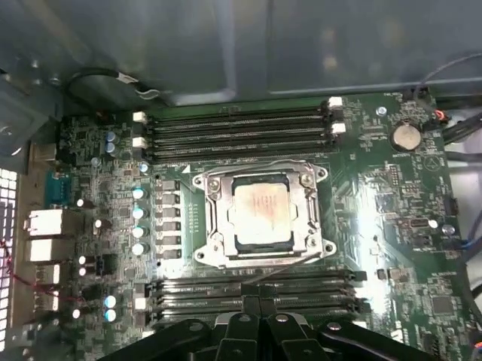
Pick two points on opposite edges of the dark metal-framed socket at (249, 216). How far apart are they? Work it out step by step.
Real size ≈ 8.5 cm
Opposite edges: (205, 222), (319, 208)
Apparent size = sqrt((319 - 205)^2 + (222 - 208)^2) = 115 px
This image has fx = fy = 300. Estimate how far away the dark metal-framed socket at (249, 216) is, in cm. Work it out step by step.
Depth = focal length * real size / apparent size = 300 * 8.5 / 115 = 22.2 cm
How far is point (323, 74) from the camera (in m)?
0.213
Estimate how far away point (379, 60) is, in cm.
19.8
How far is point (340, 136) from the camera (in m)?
0.218
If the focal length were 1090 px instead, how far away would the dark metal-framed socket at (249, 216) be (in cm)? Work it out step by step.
Depth = focal length * real size / apparent size = 1090 * 8.5 / 115 = 80.6 cm
